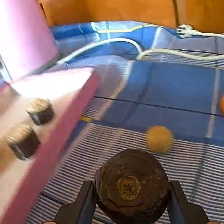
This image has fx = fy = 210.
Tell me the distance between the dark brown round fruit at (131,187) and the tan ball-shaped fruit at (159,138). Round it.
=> About 4 in apart.
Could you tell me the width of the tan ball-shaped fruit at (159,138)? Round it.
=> It's about 1 in across.
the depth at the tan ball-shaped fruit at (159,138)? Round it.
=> That's 8 in.
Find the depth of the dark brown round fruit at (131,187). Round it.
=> About 4 in from the camera.
